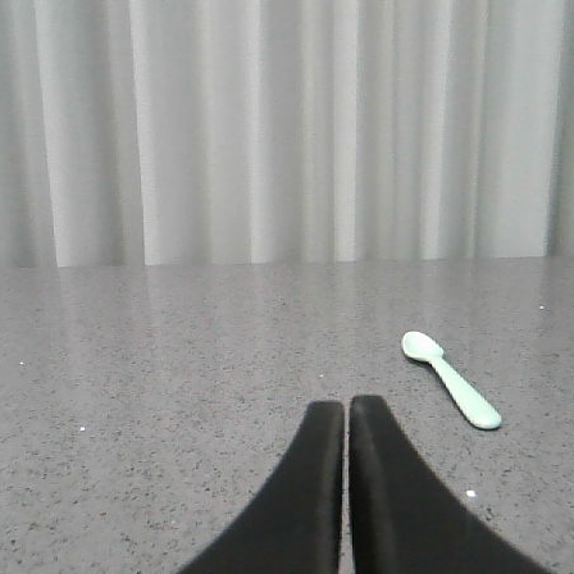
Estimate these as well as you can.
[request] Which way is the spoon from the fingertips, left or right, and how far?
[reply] Right: 6.9 centimeters
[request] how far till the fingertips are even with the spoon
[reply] 37.5 centimeters
